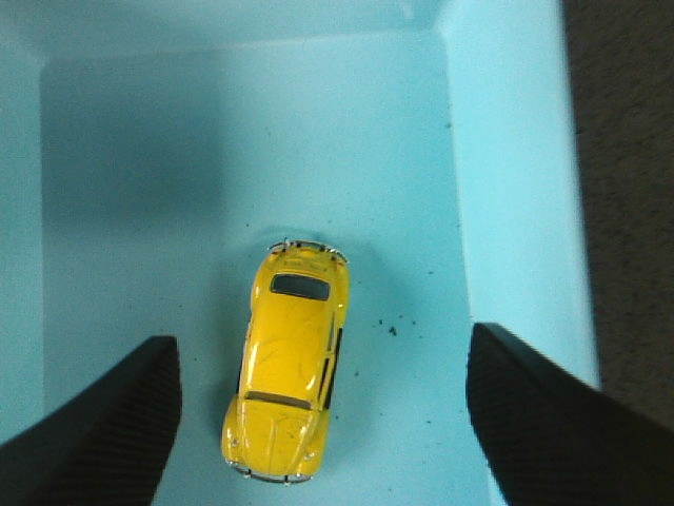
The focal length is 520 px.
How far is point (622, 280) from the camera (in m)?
0.267
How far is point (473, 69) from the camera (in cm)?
24.7
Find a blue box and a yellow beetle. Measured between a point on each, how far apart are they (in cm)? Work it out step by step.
Blue box: pixel (125, 158), depth ≈ 27.3 cm
Yellow beetle: pixel (286, 365), depth ≈ 22.2 cm
Gap across the image ≈ 13.1 cm
Depth gap = 27.3 − 22.2 = 5.1 cm
Straight-line distance = √(gap across the image² + depth gap²) = √(13.1² + 5.1²) = 14.1 cm
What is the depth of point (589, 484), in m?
0.068
